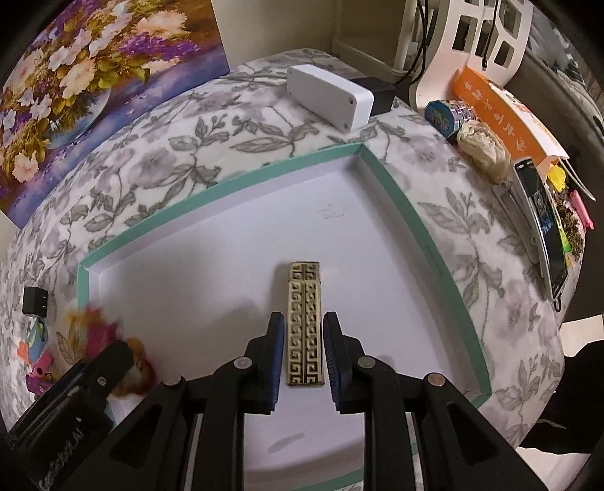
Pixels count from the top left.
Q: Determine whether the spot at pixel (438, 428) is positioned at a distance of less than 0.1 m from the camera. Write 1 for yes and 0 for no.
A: 1
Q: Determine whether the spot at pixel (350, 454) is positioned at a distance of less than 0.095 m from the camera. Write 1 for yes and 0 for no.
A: 0
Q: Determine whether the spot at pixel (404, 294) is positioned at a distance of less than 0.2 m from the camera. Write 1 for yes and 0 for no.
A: 1
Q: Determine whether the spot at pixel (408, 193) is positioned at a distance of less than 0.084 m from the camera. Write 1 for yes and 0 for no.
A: 0
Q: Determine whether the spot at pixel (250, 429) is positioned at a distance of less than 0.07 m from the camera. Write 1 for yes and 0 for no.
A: 0
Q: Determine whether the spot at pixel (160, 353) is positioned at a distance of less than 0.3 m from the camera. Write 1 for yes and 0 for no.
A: 1
